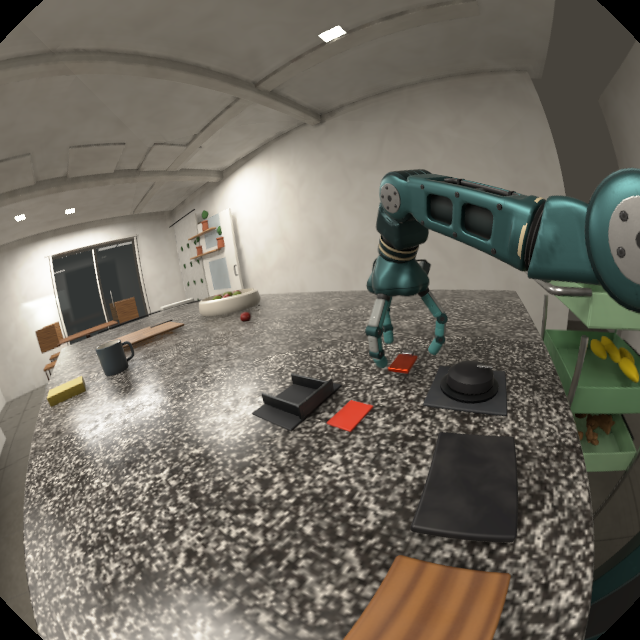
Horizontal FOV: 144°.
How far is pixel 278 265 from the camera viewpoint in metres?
3.634

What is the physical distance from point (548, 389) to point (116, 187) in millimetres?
5005

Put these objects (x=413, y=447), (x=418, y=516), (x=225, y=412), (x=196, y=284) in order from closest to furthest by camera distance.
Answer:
(x=418, y=516) → (x=413, y=447) → (x=225, y=412) → (x=196, y=284)

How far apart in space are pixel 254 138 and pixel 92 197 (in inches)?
115.57

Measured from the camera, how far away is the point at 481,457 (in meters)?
0.210

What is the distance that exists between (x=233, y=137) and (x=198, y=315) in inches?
108.18

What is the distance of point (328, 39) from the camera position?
3.661 ft

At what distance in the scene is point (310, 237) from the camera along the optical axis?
316.7 centimetres

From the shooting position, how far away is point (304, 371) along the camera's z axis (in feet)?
1.728

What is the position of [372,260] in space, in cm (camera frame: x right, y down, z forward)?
(59.1, -67.0, 277.8)

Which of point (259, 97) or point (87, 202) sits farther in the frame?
point (87, 202)

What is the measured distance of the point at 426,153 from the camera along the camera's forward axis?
2.030m

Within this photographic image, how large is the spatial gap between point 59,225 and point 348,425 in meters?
6.210

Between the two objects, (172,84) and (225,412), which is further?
(172,84)

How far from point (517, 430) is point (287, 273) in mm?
3510

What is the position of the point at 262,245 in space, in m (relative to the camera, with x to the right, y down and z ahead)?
(-0.876, -1.135, 3.707)

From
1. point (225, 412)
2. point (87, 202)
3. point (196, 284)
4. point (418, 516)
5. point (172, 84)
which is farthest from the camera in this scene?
point (196, 284)

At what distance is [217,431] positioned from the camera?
351mm

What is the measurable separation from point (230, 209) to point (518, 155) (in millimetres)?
4025

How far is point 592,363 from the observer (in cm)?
62.2

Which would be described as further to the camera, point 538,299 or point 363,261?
point 363,261

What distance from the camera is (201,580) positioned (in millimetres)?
121

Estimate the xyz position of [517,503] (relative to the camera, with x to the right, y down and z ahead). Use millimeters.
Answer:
(181, 168, 139)
